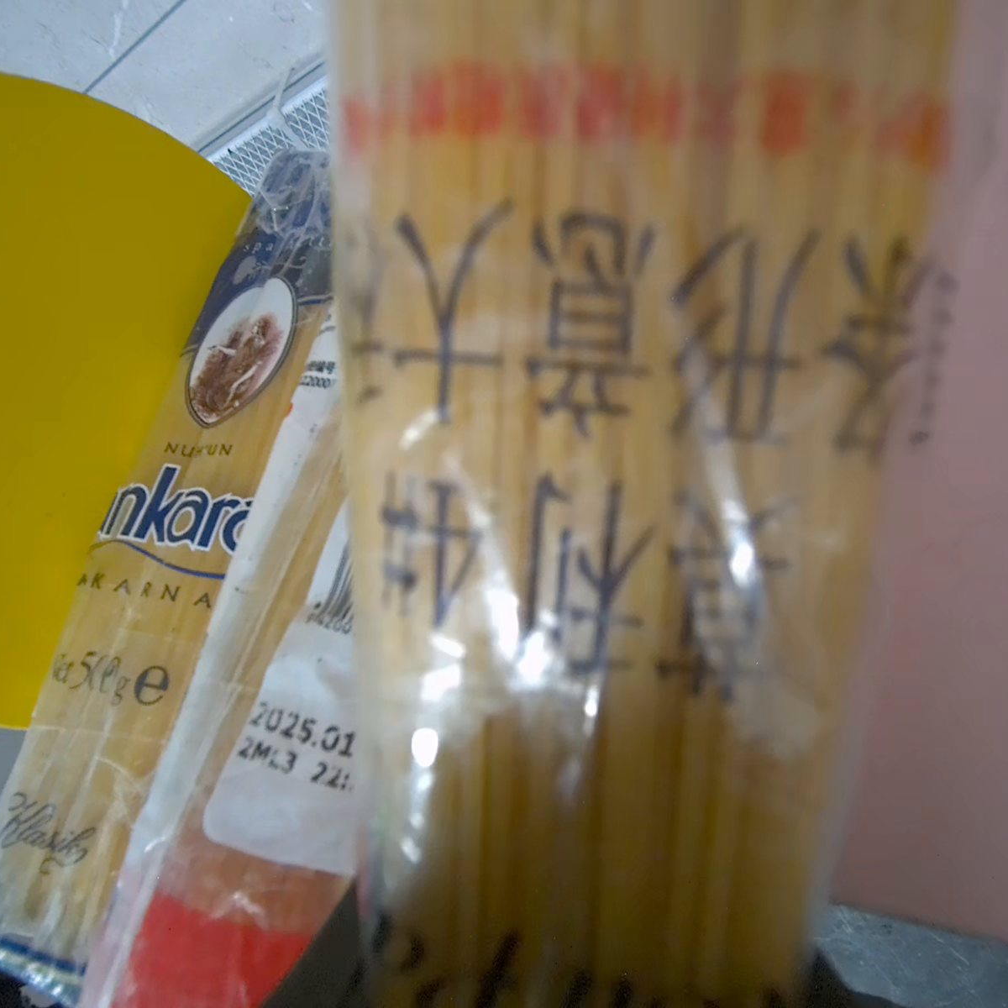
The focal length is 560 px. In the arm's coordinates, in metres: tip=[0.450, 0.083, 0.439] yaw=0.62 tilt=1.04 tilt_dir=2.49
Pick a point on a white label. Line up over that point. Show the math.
White label: at (282, 810)
Where the gripper would land: (602, 826)
Offset right in the picture ≈ -0.047 m
Offset up in the picture ≈ 0.003 m
Picture right, in the arm's axes = (cos(yaw), sin(yaw)) = (cos(0.62), sin(0.62)) = (0.814, 0.581)
Picture up, in the arm's axes = (-sin(yaw), cos(yaw)) = (-0.581, 0.814)
Move = offset right * picture right + offset up * picture up = -0.047 * (0.814, 0.581) + 0.003 * (-0.581, 0.814) = (-0.040, -0.025) m
Goal = tip + move = (0.450, 0.083) + (-0.040, -0.025) = (0.410, 0.058) m
Distance to move = sqrt((-0.040)^2 + (-0.025)^2) = 0.047 m
Lined up before the move (within 0.02 m)? 0.047 >= 0.02, so no
